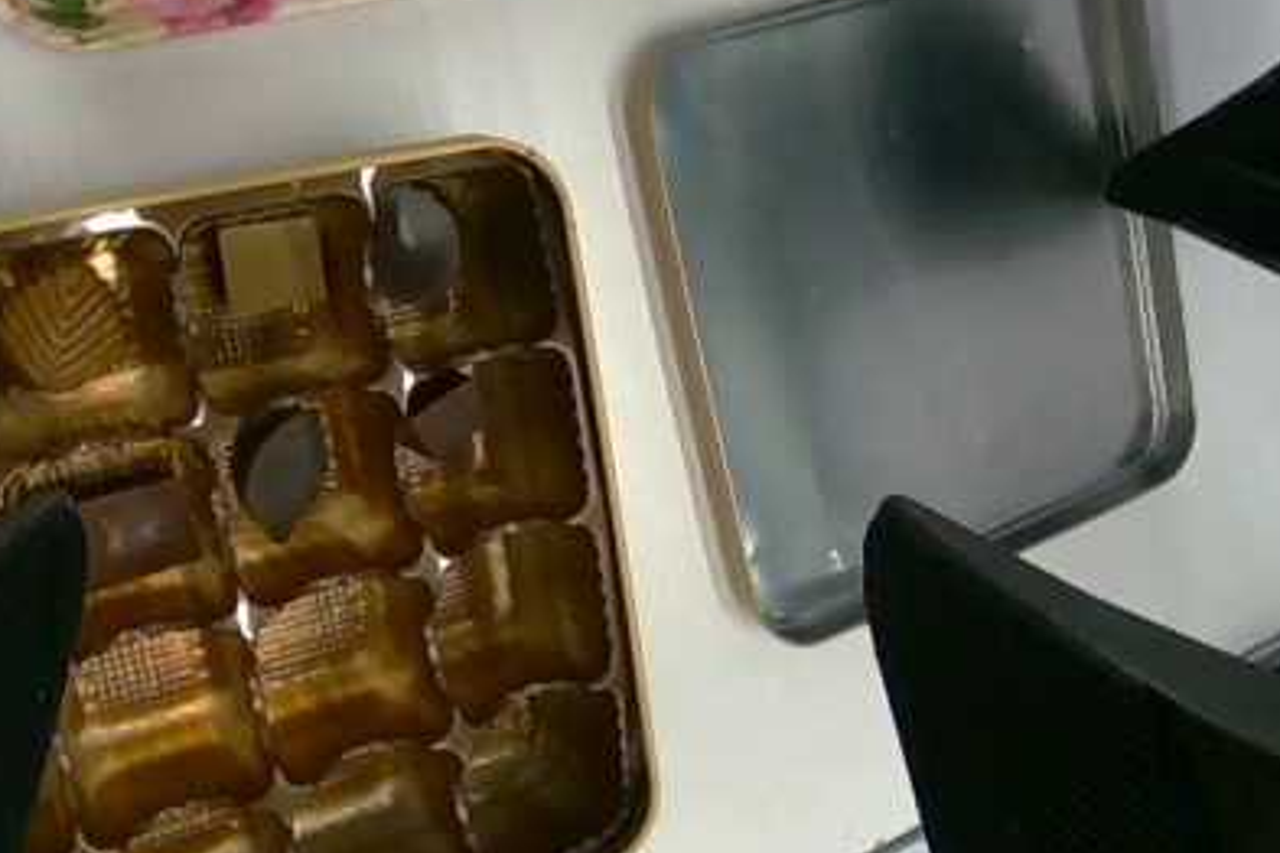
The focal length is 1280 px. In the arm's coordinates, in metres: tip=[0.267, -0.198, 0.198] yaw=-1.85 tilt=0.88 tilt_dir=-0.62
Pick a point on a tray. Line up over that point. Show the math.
Tray: pixel (350, 730)
Going straight down, the gripper lands at: (222, 408)
Gap right in the picture ≈ 0.025 m
Gap up in the picture ≈ -0.075 m
Picture right, in the arm's axes = (cos(yaw), sin(yaw)) = (cos(-1.85), sin(-1.85)) = (-0.276, -0.961)
Picture up, in the arm's axes = (-sin(yaw), cos(yaw)) = (0.961, -0.276)
Move = gap right × picture right + gap up × picture up = 0.025 × (-0.276, -0.961) + (-0.075) × (0.961, -0.276) = (-0.079, -0.003) m
Target = tip + move = (0.267, -0.198) + (-0.079, -0.003) = (0.188, -0.201) m
Length of the move = √((-0.079)² + (-0.003)²) = 0.079 m
Already lined up (within 0.02 m)? 0.079 ≥ 0.02, so no
